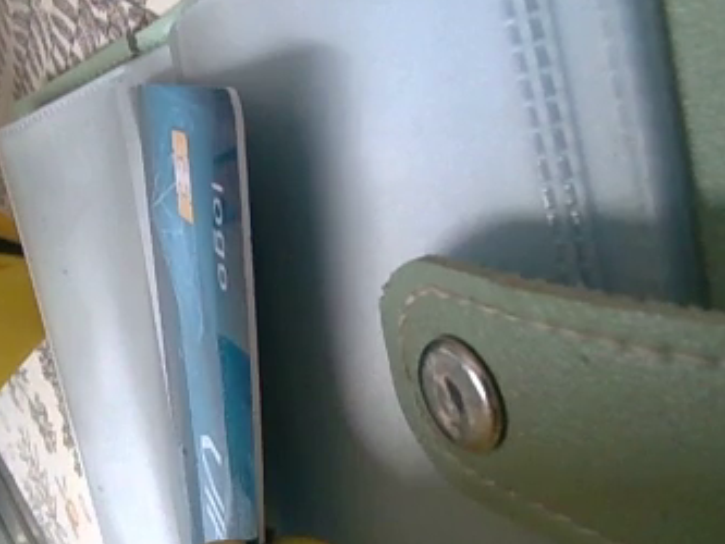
Depth of the blue credit card located at (210, 305) from the viewer? (in centimetres) No need to be exact. Reply in plain English. Answer: Looking through the camera, the blue credit card located at (210, 305) is about 9 cm away.
Which one is deeper in the image, pixel (42, 444) or pixel (449, 344)? Reply in plain English. Answer: Between pixel (449, 344) and pixel (42, 444), the greater distance from the camera belongs to pixel (42, 444).
how far is pixel (406, 225) from pixel (449, 344) in real life
(in centimetres) No need to be exact. Reply in plain English. Answer: The actual distance between pixel (449, 344) and pixel (406, 225) is close to 2 cm.
